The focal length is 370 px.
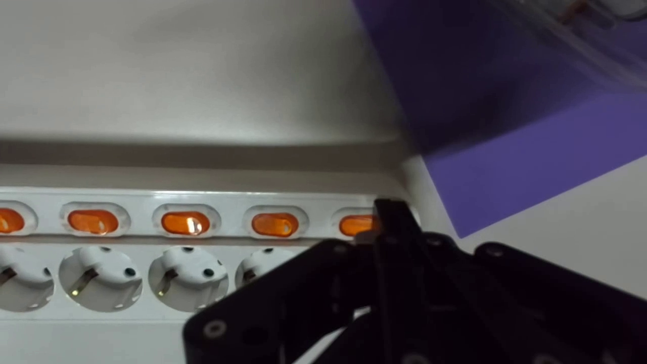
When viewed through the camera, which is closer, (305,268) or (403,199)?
(305,268)

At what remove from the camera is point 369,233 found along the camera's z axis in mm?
172

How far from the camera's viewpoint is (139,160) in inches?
7.77

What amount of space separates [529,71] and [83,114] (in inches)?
8.96

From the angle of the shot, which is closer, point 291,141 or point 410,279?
point 410,279

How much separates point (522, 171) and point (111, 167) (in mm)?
223

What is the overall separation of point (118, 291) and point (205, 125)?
10.0 centimetres

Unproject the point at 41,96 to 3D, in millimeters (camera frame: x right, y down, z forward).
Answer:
(-139, -43, 182)

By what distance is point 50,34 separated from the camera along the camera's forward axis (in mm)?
171

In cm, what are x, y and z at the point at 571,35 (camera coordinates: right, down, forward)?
(12.1, -7.3, 18.3)

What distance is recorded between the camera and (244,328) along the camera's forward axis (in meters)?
0.085

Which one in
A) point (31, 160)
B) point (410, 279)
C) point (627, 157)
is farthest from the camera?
point (627, 157)

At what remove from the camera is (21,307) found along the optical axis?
0.188 metres

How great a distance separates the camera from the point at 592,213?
227 mm

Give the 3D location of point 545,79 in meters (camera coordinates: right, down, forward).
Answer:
(0.114, -0.054, 0.193)

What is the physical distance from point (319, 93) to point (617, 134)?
16.8cm

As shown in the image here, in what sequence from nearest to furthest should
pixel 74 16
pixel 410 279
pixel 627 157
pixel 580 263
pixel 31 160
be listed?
pixel 410 279 < pixel 74 16 < pixel 31 160 < pixel 627 157 < pixel 580 263

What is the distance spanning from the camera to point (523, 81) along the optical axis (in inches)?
7.58

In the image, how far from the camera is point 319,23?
6.94 inches

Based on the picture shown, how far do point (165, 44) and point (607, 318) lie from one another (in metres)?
0.196

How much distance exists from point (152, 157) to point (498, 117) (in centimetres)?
18.6

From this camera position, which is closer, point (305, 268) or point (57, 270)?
point (305, 268)

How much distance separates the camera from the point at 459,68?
188 millimetres
